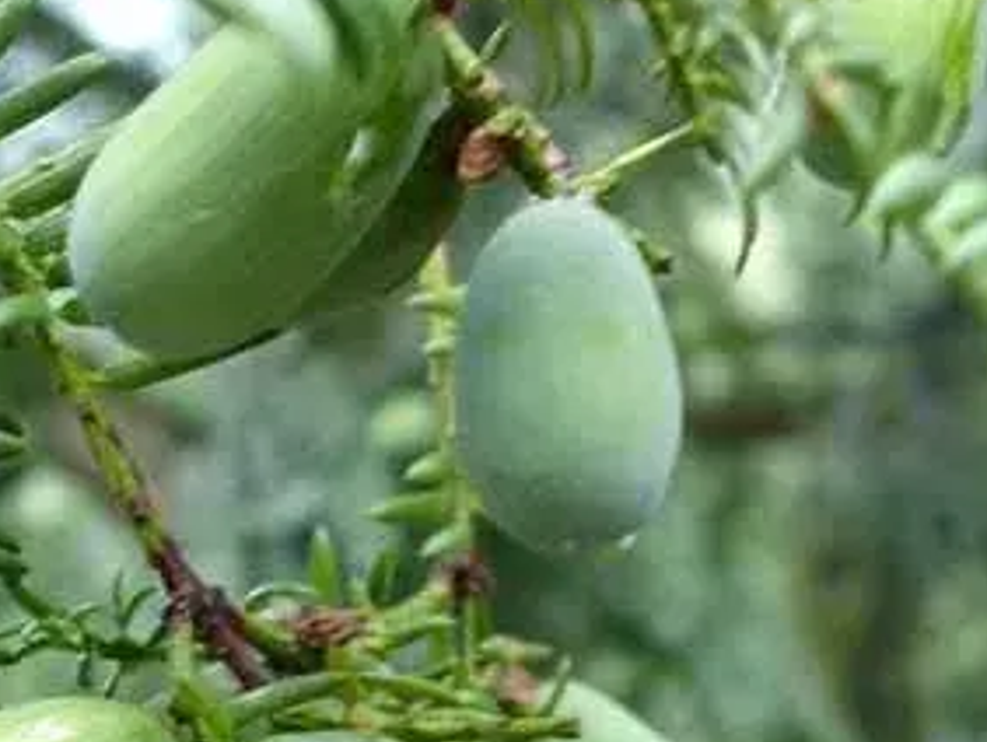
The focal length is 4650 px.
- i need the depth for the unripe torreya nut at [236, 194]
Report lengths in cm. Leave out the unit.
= 34.1
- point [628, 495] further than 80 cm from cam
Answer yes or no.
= No
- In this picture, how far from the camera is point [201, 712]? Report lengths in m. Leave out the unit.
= 0.356
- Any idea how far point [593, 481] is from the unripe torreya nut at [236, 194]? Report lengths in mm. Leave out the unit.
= 37
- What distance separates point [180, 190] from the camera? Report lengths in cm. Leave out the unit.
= 34.1
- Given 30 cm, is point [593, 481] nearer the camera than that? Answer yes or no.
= No
